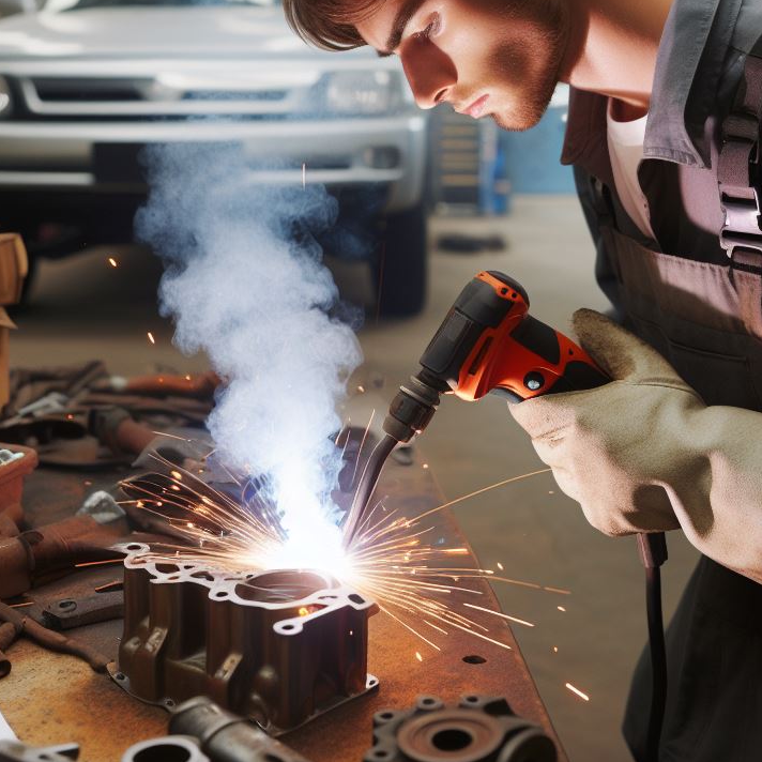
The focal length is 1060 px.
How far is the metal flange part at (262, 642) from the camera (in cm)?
105.7
